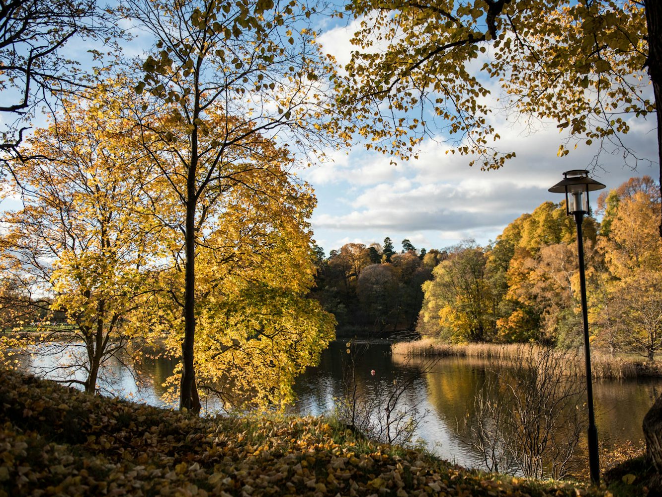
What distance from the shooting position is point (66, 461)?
11.1ft

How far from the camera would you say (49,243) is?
11.9 metres

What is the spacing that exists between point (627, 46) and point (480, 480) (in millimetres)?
4834

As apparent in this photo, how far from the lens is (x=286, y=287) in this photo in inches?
460

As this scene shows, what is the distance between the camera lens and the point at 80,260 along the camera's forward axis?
987 cm

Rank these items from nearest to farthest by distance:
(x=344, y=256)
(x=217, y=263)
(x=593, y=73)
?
(x=593, y=73)
(x=217, y=263)
(x=344, y=256)

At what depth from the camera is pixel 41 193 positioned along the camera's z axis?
1156 cm

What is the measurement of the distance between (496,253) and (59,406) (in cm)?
3535

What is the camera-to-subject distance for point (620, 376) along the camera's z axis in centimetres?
1892

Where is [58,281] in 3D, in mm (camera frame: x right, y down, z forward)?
(-5962, 728, 10115)

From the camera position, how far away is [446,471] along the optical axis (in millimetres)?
4403

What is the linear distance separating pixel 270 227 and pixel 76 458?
8417 mm

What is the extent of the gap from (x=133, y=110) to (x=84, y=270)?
4.04 metres

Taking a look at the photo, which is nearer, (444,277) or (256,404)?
(256,404)

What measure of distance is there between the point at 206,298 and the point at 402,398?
1026 centimetres

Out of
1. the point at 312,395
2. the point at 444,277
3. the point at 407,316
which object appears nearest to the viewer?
the point at 312,395

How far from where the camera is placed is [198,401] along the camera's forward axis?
8832 millimetres

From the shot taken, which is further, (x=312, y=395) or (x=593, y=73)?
(x=312, y=395)

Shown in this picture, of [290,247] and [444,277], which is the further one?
[444,277]

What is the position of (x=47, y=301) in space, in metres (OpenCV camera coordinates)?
(-7.33, 1.36, 11.94)

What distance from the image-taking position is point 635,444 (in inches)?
467

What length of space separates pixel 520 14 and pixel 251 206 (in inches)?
285

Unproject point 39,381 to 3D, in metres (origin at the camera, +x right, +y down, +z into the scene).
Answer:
(-3.74, 1.71, 5.93)
